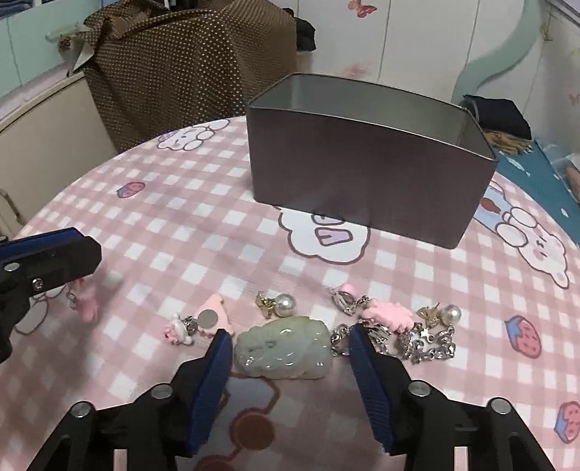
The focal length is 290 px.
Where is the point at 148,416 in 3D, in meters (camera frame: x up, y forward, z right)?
(-0.047, 0.059, -0.038)

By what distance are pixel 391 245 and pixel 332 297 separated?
0.055 meters

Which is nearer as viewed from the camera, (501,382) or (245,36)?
(501,382)

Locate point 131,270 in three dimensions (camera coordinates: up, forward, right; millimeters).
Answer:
(-19, 153, -95)

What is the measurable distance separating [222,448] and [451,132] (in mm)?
255

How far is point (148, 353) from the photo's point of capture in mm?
118

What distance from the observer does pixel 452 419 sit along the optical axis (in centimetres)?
5.5

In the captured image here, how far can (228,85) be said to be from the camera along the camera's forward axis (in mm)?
609

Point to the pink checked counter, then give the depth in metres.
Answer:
(181, 219), 0.184 metres

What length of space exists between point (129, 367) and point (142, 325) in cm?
2.4

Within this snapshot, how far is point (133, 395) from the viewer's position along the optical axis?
0.102 metres

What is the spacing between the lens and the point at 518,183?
79.0 cm

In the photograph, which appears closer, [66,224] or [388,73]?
[66,224]

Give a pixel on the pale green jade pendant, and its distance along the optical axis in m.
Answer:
(283, 349), 0.115 m

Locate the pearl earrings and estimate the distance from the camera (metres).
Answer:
(450, 314), 0.127 metres

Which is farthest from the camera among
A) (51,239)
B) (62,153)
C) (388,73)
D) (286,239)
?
(388,73)

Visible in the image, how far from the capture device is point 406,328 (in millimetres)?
128

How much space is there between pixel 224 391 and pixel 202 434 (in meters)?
0.043

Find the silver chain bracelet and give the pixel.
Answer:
[427,344]

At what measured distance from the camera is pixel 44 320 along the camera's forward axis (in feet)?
0.407

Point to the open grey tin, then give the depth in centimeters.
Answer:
(367, 163), 14.9 centimeters

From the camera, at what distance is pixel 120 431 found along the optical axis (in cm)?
5.4
